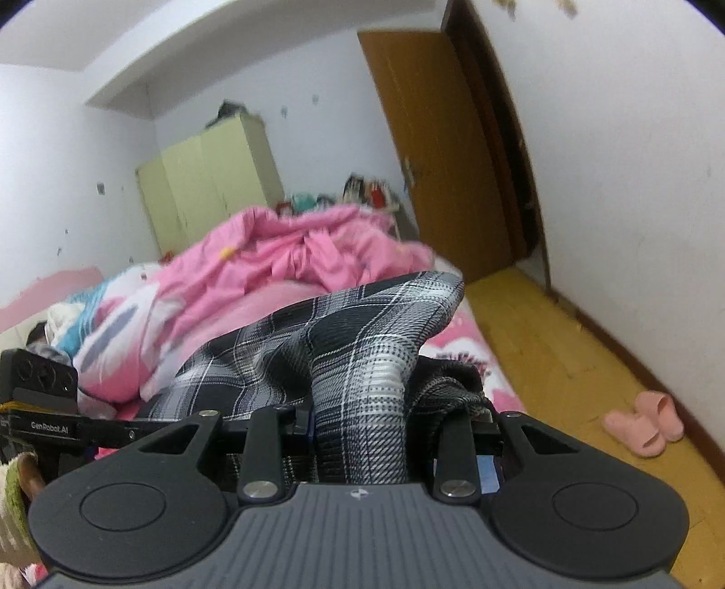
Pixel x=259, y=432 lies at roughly 7.7 centimeters from the camera.
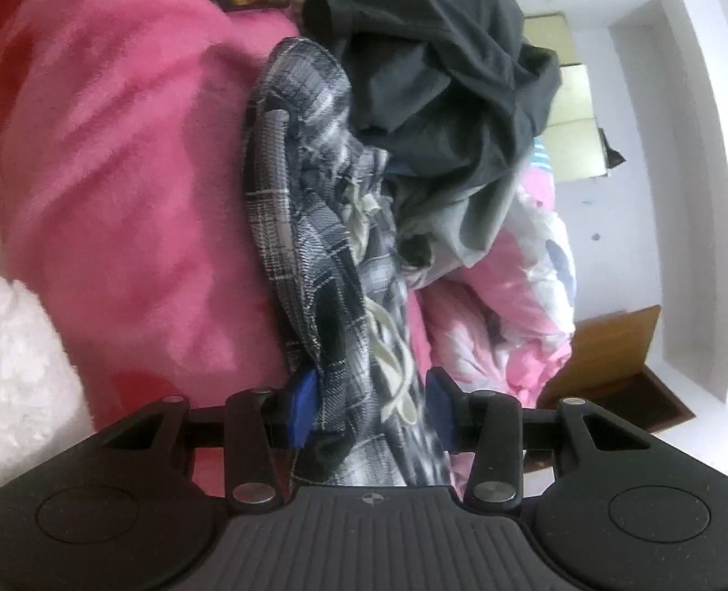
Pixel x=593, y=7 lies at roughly 174.1 centimeters from the camera.
